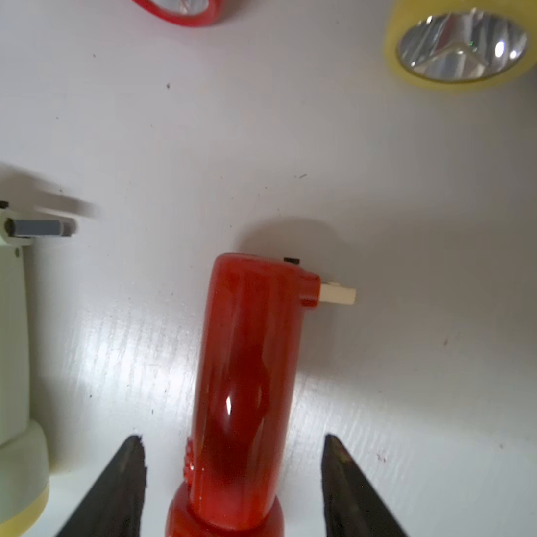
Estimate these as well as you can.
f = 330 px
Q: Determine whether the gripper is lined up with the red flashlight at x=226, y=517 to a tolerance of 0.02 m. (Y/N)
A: N
